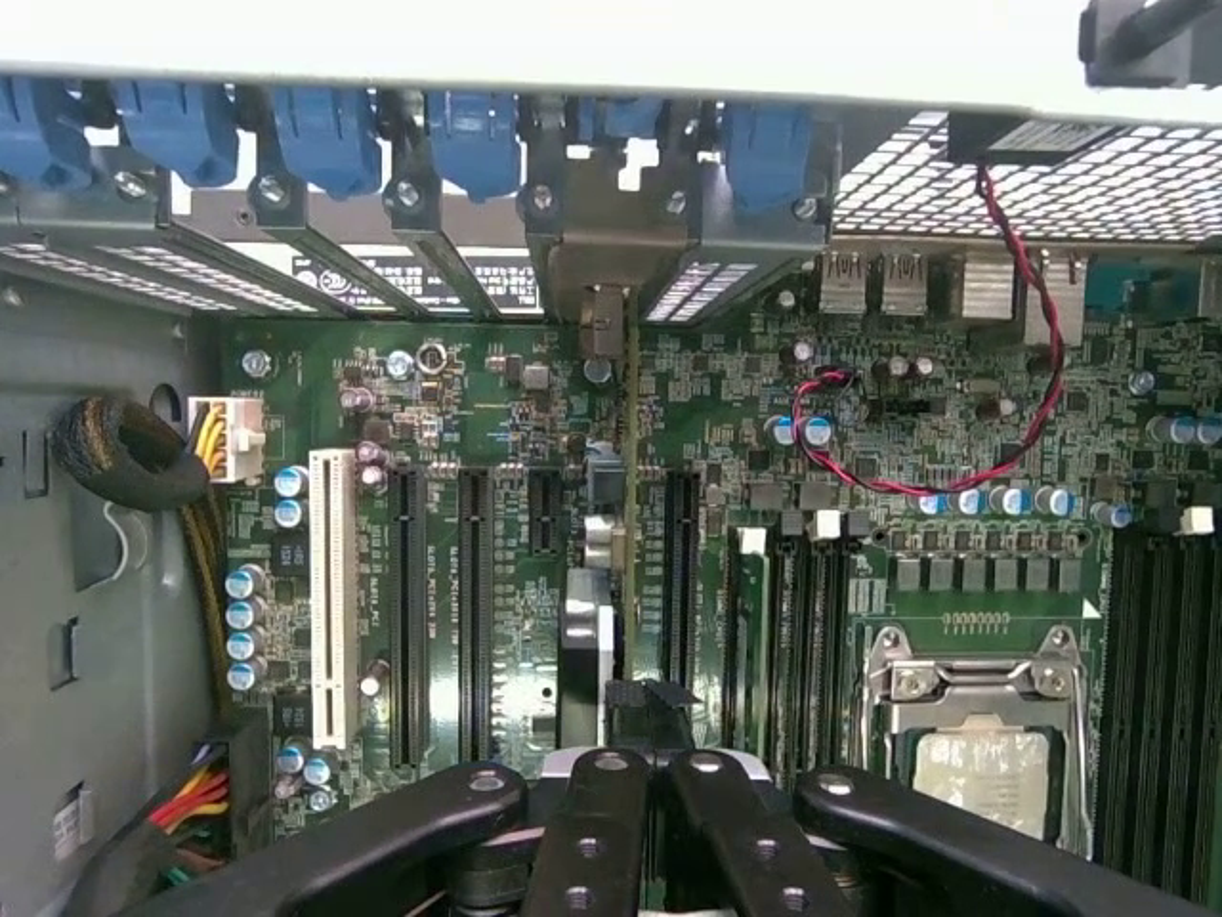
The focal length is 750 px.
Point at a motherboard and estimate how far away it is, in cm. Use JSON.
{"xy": [909, 639], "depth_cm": 23.4}
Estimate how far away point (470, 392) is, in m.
0.22
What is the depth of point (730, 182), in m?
0.11
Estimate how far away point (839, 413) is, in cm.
22.8
